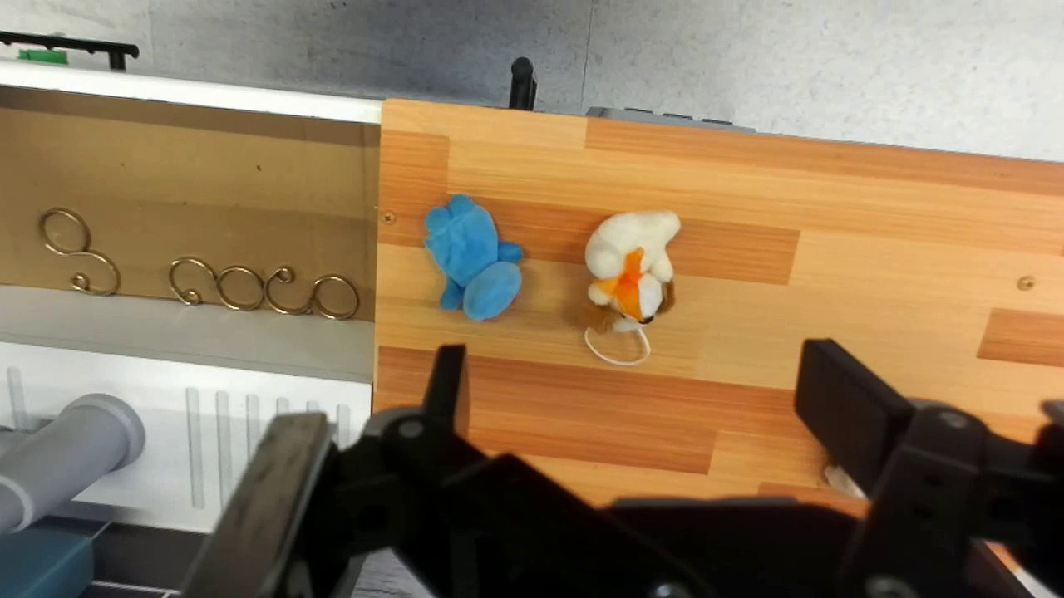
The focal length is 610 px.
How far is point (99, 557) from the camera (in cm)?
36.0
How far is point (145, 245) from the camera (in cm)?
45.0
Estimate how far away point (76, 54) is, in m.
0.761
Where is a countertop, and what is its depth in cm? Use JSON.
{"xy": [880, 291], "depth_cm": 35.3}
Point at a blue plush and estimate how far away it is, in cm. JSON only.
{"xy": [469, 257], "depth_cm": 32.3}
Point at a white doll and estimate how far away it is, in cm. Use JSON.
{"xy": [628, 250], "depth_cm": 33.4}
